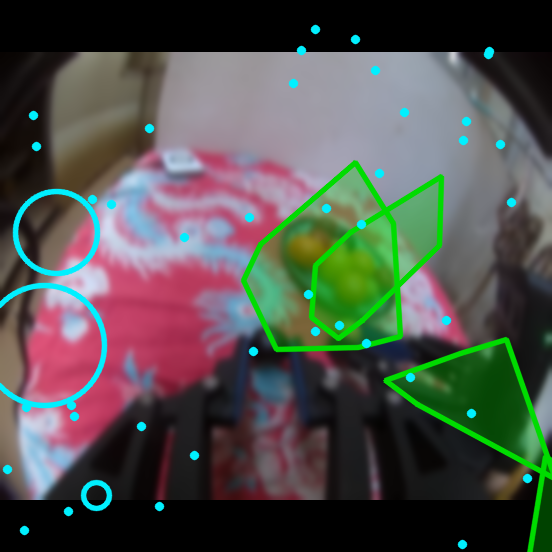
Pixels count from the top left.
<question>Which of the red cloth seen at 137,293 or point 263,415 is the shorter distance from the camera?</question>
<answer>point 263,415</answer>
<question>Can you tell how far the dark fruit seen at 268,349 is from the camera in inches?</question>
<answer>4.6 in</answer>
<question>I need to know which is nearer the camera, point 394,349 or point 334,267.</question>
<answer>point 394,349</answer>
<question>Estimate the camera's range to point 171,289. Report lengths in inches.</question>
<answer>6.0 in</answer>
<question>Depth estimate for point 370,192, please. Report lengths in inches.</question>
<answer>18.5 in</answer>
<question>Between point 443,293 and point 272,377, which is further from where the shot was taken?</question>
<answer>point 443,293</answer>
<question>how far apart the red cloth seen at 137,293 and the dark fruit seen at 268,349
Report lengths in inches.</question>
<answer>4.2 in</answer>
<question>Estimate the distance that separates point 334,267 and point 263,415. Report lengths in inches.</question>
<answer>5.3 in</answer>
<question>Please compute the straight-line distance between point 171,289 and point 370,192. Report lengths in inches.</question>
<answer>21.1 in</answer>
